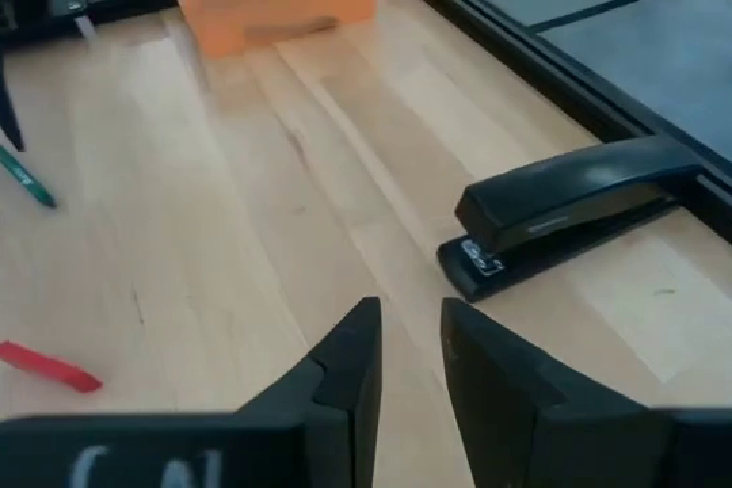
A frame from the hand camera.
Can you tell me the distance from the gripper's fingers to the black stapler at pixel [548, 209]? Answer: 12.3 cm
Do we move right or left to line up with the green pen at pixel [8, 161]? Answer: Left
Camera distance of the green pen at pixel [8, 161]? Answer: 29.9 cm
